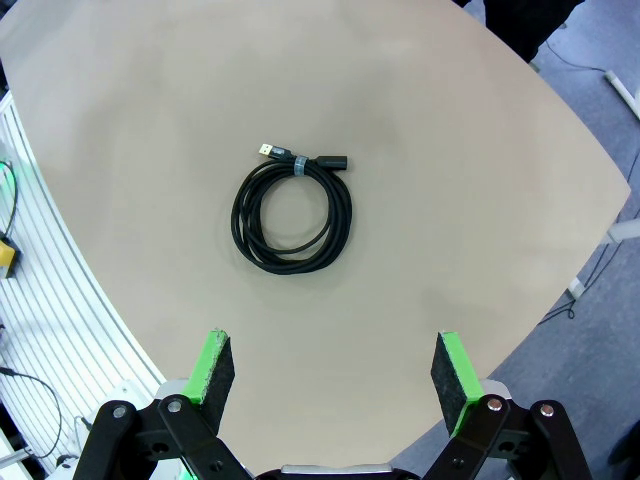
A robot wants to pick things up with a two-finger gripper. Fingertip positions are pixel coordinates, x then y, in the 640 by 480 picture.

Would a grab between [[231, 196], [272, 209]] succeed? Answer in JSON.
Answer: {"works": true}

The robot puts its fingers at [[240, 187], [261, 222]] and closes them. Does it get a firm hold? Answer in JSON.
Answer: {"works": false, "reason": "finger_hits_object"}

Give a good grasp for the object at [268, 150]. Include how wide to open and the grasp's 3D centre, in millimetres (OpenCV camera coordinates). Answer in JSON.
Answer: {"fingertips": [[230, 201], [271, 208]], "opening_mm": 47, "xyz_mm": [-77, -48, 385]}

